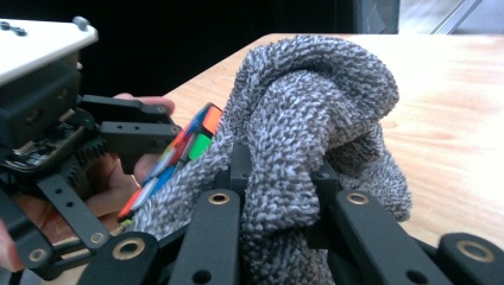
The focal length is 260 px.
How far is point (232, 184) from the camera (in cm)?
7.9
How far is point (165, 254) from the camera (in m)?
0.064
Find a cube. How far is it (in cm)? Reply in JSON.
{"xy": [180, 150], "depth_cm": 14.2}
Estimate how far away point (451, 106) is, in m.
0.279
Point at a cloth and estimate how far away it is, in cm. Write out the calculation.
Location: (309, 119)
Endpoints: (244, 254), (381, 60)
Apparent size = √((381 − 244)² + (254 − 60)²) = 237 px
Real size ≈ 7.3 cm
Depth = focal length × real size / apparent size = 260 × 7.3 / 237 = 8.0 cm
